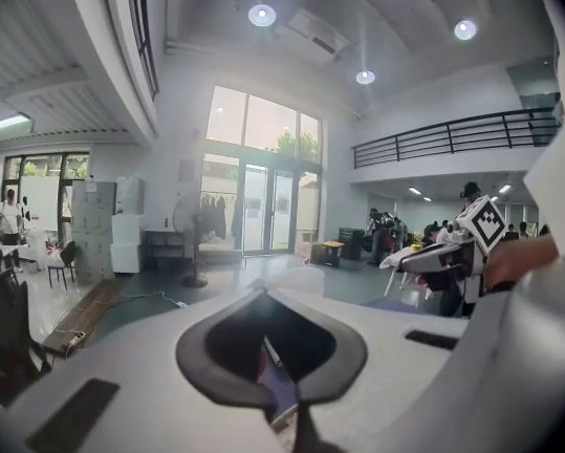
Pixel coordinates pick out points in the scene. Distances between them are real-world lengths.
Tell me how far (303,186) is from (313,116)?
2434 millimetres

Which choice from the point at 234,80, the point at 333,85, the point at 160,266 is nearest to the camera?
the point at 160,266

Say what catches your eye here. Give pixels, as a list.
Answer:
- point (263, 299)

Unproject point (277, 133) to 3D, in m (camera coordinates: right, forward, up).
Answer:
(-0.106, 3.966, 2.586)

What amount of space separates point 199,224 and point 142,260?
136.0 centimetres

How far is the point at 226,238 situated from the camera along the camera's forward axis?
3.600 metres

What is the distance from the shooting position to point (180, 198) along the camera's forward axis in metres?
2.625

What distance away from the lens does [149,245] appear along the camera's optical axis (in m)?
2.347

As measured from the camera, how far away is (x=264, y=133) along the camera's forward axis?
12.346ft

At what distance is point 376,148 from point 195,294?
6.205 meters

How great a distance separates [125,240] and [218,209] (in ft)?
5.948

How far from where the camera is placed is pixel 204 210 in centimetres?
283.2

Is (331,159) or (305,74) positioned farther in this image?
(331,159)

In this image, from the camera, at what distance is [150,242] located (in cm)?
236.3

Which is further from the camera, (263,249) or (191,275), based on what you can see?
(263,249)

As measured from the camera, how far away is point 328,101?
4.145 metres

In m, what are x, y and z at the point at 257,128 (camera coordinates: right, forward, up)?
(-0.619, 3.627, 2.563)

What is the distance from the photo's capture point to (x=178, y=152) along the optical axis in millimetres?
2521
